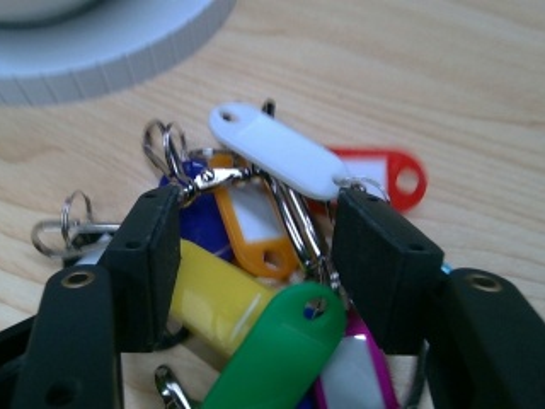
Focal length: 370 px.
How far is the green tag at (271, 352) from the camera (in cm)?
9.0
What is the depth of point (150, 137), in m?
0.138
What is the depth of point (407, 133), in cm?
13.8
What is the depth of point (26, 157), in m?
0.135
